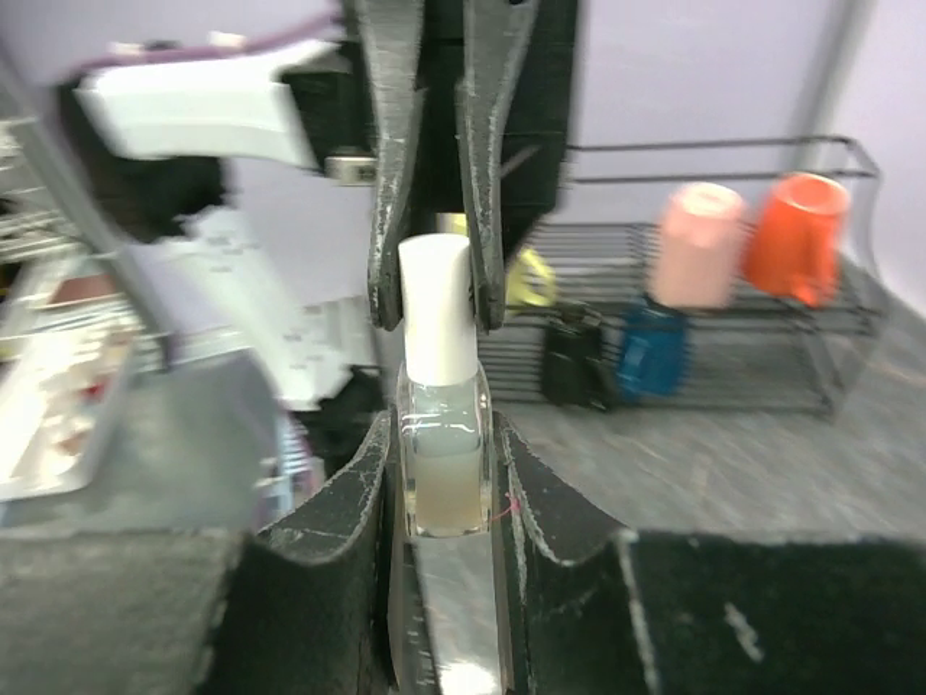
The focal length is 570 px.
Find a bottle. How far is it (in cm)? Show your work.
Location: (442, 391)
Edges: (434, 234), (450, 536)
Span in the image = sqrt((450 - 434)**2 + (536 - 234)**2) = 302 px
Actual span ~ 6.5 cm
Distance from the camera = focal length * actual span / span in the image = 570 * 6.5 / 302 = 12.3 cm
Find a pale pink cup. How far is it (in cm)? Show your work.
Location: (702, 232)
Edges: (686, 307), (712, 184)
Span in the image = sqrt((712 - 686)**2 + (307 - 184)**2) = 126 px
Actual span ~ 12.0 cm
Distance from the camera = focal length * actual span / span in the image = 570 * 12.0 / 126 = 54.3 cm
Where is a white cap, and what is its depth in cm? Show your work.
Location: (442, 358)
Edges: (434, 233), (443, 384)
Span in the image = sqrt((443 - 434)**2 + (384 - 233)**2) = 151 px
Actual span ~ 3.2 cm
Distance from the camera = focal length * actual span / span in the image = 570 * 3.2 / 151 = 12.1 cm
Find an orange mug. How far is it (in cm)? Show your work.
Location: (789, 261)
Edges: (783, 295), (819, 176)
Span in the image = sqrt((819 - 783)**2 + (295 - 176)**2) = 124 px
Actual span ~ 11.9 cm
Distance from the camera = focal length * actual span / span in the image = 570 * 11.9 / 124 = 54.7 cm
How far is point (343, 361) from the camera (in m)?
0.558
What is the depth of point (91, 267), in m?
1.014
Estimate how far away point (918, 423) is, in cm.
62.2
